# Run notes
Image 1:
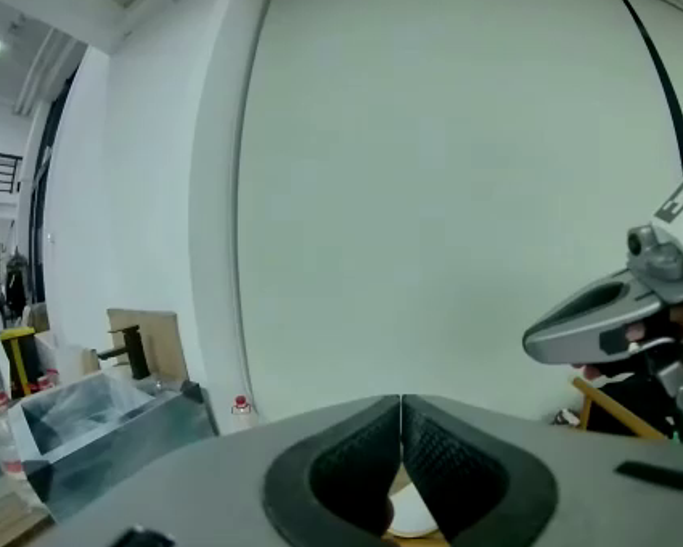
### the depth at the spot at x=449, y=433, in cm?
Estimated at 6.4 centimetres.

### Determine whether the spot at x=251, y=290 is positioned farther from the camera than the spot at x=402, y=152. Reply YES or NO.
YES.

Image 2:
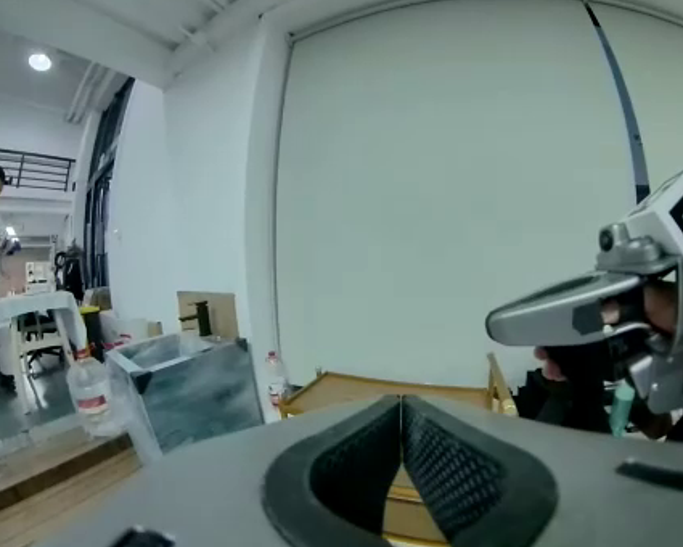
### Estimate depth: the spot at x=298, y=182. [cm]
Roughly 122.7 centimetres.

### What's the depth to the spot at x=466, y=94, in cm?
The spot at x=466, y=94 sits about 82.8 centimetres away.

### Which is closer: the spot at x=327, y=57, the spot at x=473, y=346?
It looks like the spot at x=473, y=346 is nearer.

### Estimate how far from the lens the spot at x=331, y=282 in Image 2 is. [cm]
115.6 centimetres, roughly.

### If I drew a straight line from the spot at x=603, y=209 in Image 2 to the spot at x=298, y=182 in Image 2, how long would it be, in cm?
141.2 centimetres

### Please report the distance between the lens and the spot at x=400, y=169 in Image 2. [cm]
The camera is 98.5 centimetres from the spot at x=400, y=169 in Image 2.

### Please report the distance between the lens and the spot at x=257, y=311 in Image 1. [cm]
Maybe 82.4 centimetres.

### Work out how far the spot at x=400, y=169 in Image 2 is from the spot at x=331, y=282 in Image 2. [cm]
roughly 60.3 centimetres

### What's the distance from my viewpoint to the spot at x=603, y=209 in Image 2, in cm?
Close to 59.6 centimetres.

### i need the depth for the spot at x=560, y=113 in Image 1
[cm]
That's 48.3 centimetres.

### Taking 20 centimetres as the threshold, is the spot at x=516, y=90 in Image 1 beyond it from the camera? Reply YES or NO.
YES.

